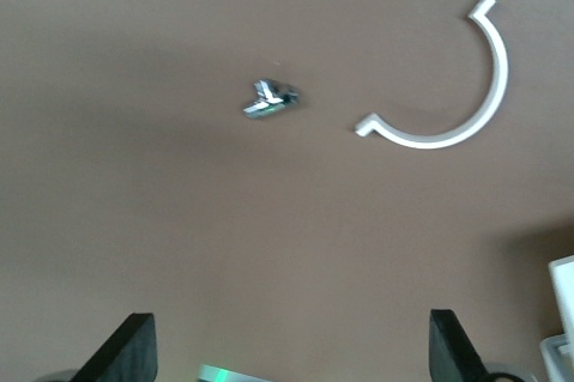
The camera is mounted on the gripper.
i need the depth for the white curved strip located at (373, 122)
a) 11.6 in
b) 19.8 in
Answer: b)
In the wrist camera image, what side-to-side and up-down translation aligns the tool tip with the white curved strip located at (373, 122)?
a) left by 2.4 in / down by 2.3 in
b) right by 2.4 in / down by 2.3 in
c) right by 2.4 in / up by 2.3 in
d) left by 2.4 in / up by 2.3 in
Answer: c)
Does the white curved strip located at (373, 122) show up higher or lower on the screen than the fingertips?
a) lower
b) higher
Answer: b)
